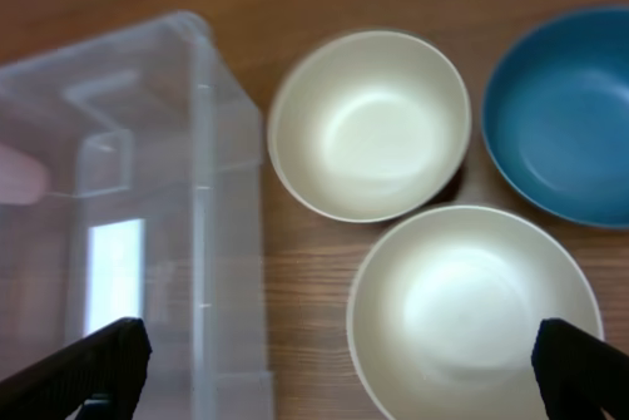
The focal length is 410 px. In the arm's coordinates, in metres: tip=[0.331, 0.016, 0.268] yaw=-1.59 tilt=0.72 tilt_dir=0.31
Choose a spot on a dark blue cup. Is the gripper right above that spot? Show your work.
Dark blue cup: at (612, 100)
Spot straight below the gripper: (420, 307)
Gap right in the picture ≈ 0.170 m
Gap up in the picture ≈ 0.174 m
Picture right, in the arm's axes = (cos(yaw), sin(yaw)) = (cos(-1.59), sin(-1.59)) = (-0.019, -1.000)
Picture up, in the arm's axes = (-sin(yaw), cos(yaw)) = (1.000, -0.019)
Move = gap right × picture right + gap up × picture up = 0.170 × (-0.019, -1.000) + 0.174 × (1.000, -0.019) = (0.171, -0.173) m
Target = tip + move = (0.331, 0.016) + (0.171, -0.173) = (0.502, -0.157) m
Length of the move = √(0.171² + (-0.173)²) = 0.243 m
Lined up (within 0.02 m)? 0.243 ≥ 0.02, so no
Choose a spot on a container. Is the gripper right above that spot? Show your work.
Container: at (125, 108)
Spot straight below the gripper: (420, 307)
Gap right in the picture ≈ -0.314 m
Gap up in the picture ≈ 0.210 m
Picture right, in the arm's axes = (cos(yaw), sin(yaw)) = (cos(-1.59), sin(-1.59)) = (-0.019, -1.000)
Picture up, in the arm's axes = (-sin(yaw), cos(yaw)) = (1.000, -0.019)
Move = gap right × picture right + gap up × picture up = -0.314 × (-0.019, -1.000) + 0.210 × (1.000, -0.019) = (0.216, 0.310) m
Target = tip + move = (0.331, 0.016) + (0.216, 0.310) = (0.547, 0.326) m
Length of the move = √(0.216² + 0.310²) = 0.378 m
Lined up (within 0.02 m)? 0.378 ≥ 0.02, so no
